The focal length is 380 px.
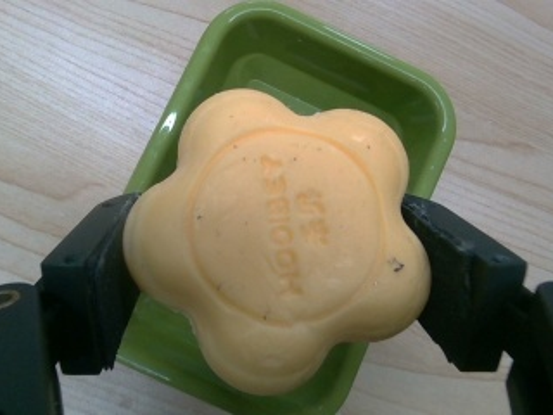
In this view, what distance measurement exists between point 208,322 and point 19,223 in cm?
12.0

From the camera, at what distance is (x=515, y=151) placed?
0.173 meters

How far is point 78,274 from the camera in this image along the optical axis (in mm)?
63

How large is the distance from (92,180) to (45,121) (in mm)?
32

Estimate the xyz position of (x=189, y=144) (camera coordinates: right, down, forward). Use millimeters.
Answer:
(-17, -12, 70)

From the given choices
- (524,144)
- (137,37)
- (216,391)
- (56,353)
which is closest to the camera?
(56,353)

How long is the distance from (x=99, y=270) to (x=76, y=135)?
10.4 centimetres

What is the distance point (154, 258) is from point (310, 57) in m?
0.098

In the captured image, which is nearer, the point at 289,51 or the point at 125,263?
the point at 125,263

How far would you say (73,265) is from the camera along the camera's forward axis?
63mm

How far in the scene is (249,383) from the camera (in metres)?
0.067

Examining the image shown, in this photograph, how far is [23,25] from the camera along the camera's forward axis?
149 millimetres

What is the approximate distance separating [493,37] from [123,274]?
18.6cm

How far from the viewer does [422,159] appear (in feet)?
0.433

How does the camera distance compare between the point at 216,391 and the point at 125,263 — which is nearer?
the point at 125,263

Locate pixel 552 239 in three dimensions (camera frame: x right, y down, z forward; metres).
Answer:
(0.119, 0.014, 0.172)

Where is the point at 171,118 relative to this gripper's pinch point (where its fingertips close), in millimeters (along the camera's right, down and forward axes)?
(-32, -34, 2)

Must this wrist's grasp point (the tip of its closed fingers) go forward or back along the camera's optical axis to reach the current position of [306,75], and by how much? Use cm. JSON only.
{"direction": "forward", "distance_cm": 3.0}

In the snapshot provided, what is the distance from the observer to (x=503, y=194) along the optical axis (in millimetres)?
171

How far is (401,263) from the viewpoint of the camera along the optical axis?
0.238 feet

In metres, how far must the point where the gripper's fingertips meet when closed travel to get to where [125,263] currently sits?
0.047

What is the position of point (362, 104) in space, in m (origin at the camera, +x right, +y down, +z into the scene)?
(0.033, -0.040, 0.148)

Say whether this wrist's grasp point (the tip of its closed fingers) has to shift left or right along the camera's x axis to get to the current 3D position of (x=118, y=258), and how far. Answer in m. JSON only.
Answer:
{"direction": "left", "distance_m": 0.032}

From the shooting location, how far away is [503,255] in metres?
0.073

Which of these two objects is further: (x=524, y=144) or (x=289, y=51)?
(x=524, y=144)

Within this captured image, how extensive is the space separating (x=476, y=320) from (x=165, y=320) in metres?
0.101

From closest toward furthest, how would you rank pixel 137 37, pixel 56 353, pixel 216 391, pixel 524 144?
pixel 56 353 → pixel 216 391 → pixel 137 37 → pixel 524 144
